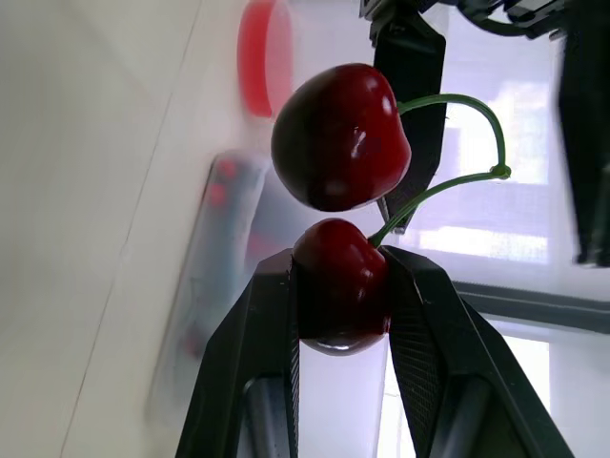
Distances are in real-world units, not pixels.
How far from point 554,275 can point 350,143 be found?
871 mm

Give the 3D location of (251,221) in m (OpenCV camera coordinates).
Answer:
(-0.060, -0.009, 0.411)

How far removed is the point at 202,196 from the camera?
0.433 m

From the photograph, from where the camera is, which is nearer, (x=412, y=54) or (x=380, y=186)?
(x=380, y=186)

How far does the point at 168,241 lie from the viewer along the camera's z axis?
37.1 cm

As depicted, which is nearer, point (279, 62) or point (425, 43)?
point (425, 43)

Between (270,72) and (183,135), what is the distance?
173mm

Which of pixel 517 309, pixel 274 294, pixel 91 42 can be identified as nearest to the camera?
pixel 274 294

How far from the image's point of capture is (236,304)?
0.072 metres

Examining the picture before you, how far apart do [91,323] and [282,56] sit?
0.377 metres

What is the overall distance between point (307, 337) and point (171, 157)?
0.314m

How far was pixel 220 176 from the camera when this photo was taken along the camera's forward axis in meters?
0.434

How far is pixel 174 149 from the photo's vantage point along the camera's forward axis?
36.4 cm

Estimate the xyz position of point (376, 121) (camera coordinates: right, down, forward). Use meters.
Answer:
(0.015, -0.023, 0.080)

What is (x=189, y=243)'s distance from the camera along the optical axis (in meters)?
0.411

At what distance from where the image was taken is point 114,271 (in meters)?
0.298

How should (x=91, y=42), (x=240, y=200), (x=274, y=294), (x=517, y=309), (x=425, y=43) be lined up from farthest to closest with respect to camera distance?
(x=517, y=309) > (x=240, y=200) > (x=91, y=42) > (x=425, y=43) > (x=274, y=294)

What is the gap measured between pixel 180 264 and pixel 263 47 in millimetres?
293

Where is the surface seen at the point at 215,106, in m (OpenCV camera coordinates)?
(-0.106, -0.146, 0.440)

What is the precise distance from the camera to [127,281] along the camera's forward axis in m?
0.315

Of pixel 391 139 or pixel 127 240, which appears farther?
pixel 127 240

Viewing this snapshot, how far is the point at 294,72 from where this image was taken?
0.482 m

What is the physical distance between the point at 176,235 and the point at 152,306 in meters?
0.076
